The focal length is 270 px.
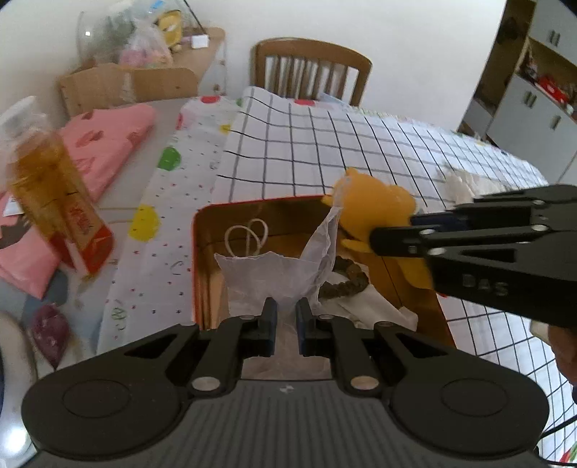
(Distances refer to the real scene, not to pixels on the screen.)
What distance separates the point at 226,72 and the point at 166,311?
1087 mm

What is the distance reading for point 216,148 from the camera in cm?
37.6

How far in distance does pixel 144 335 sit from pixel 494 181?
2.128 ft

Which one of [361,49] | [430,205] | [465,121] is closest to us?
[430,205]

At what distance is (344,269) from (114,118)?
441mm

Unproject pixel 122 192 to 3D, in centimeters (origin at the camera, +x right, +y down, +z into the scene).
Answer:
(-21.5, -6.3, 30.4)

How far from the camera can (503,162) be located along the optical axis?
1.663 ft

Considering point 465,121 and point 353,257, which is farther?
point 465,121

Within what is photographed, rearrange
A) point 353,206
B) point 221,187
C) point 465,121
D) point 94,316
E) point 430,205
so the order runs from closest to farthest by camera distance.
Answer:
point 353,206, point 94,316, point 221,187, point 430,205, point 465,121

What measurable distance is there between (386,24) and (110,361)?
1295 millimetres

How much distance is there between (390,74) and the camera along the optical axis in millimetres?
1008

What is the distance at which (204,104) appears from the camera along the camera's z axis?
17.98 inches

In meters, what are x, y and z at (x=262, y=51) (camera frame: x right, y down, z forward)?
(-0.090, -0.726, 0.852)

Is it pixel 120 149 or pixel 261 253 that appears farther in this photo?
pixel 120 149

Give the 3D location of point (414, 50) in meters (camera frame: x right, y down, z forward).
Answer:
(0.583, -0.860, 0.894)

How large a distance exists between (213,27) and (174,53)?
0.319 meters

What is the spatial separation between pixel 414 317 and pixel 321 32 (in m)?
1.123

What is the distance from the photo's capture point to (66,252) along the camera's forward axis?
19.3cm

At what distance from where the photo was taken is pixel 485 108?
2.008 metres

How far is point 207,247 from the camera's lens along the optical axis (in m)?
0.244

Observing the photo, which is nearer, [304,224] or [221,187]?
[304,224]

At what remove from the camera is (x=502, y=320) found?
246mm

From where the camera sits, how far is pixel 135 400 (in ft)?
0.158
